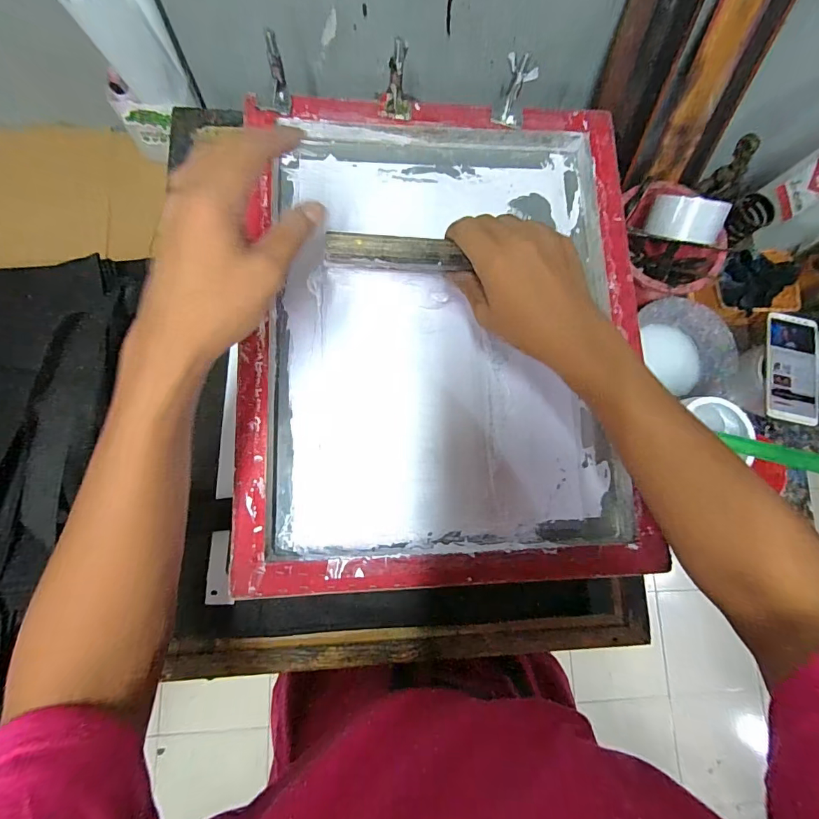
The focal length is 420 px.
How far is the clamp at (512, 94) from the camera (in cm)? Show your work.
Edge pixels: (526, 53), (506, 127)
Actual span ≈ 8.3 cm
Apparent span = √((526 - 506)² + (127 - 53)²) = 77 px
Depth = focal length × actual span / apparent span = 420 × 8.3 / 77 = 45.3 cm
